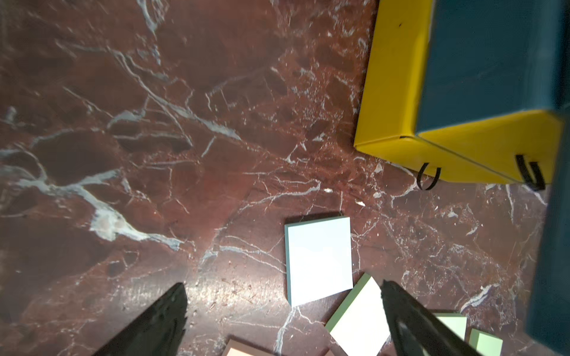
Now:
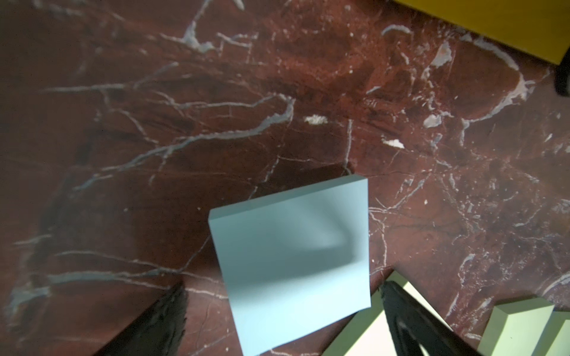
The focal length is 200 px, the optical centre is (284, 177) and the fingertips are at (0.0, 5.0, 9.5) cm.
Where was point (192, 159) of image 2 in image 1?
[281, 202]
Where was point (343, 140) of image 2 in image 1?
[339, 200]
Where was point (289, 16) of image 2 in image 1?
[320, 153]
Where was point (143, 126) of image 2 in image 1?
[267, 187]
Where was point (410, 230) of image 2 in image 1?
[371, 249]
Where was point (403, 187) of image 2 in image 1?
[366, 225]
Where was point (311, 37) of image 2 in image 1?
[327, 160]
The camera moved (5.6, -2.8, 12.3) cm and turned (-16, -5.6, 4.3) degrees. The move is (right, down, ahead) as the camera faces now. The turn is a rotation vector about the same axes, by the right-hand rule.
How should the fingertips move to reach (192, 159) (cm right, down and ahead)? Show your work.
Same point in image 1: (281, 202)
Lens distortion: small
Without the rotation = (281, 202) rotated by (16, 5.6, -4.3) degrees = (301, 145)
Disparity in x = 301 - 192 = 109 px
Pixels from centre = 301 - 284 = 17 px
Depth = (focal length * move right - pixels from centre * move ahead) / disparity = (200 * 5.6 - 17 * 12.3) / 109 = (1120 - 209.1) / 109 = 910.9 / 109 = 8.4 cm
Right of the camera = (x - centre x) * depth / focal length = (192 - 284) * 8.4 / 200 = -3.9 cm
Down from the camera = (y - centre y) * depth / focal length = (159 - 177) * 8.4 / 200 = -0.8 cm
Offset = (right, down, depth) - fingertips = (-3.9, -0.8, 8.4) - (0.0, 5.0, 9.5) = (-3.9, -5.8, -1.1) cm
Between the fingers? no
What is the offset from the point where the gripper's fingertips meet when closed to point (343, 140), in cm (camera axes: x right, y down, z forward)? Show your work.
Same point in image 1: (339, 200)
Lens distortion: small
Without the rotation = (339, 200) rotated by (16, 5.6, -4.3) degrees = (361, 138)
Disparity in x = 361 - 343 = 18 px
Pixels from centre = 361 - 284 = 77 px
Depth = (focal length * move right - pixels from centre * move ahead) / disparity = (200 * 5.6 - 77 * 12.3) / 18 = (1120 - 947.1) / 18 = 172.9 / 18 = 9.6 cm
Right of the camera = (x - centre x) * depth / focal length = (343 - 284) * 9.6 / 200 = 2.8 cm
Down from the camera = (y - centre y) * depth / focal length = (140 - 177) * 9.6 / 200 = -1.8 cm
Offset = (right, down, depth) - fingertips = (2.8, -1.8, 9.6) - (0.0, 5.0, 9.5) = (2.8, -6.8, 0.1) cm
Between the fingers? no
